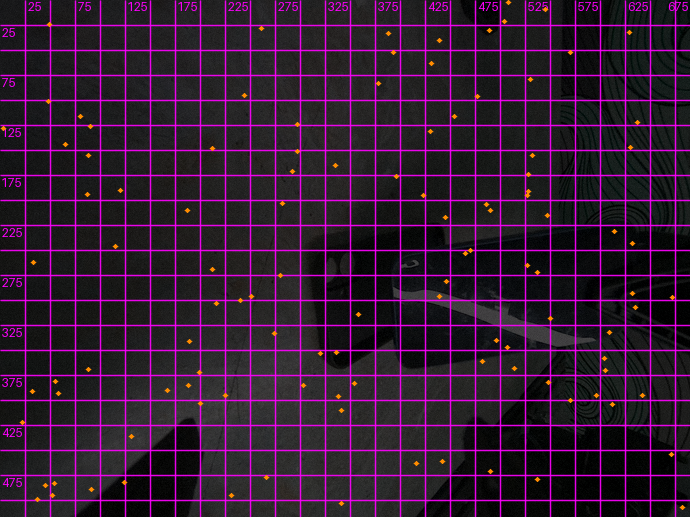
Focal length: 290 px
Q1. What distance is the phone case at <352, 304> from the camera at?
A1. roughly 7.9 inches

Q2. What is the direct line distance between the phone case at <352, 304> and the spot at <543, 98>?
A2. roughly 20.7 inches

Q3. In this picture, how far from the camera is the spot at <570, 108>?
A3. roughly 25.0 inches

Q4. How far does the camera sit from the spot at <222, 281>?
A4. roughly 5.5 inches

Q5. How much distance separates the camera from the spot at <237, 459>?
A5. roughly 5.7 inches

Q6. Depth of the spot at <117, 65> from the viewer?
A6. roughly 4.4 inches

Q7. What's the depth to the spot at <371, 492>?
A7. roughly 8.7 inches

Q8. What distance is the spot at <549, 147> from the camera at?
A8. roughly 21.0 inches

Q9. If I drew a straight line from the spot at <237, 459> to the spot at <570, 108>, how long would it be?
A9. roughly 32.0 inches

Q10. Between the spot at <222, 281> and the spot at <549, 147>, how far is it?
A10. roughly 23.9 inches

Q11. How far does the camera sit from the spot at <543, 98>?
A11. roughly 20.0 inches

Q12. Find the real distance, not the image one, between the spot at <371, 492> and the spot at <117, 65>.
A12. roughly 11.2 inches

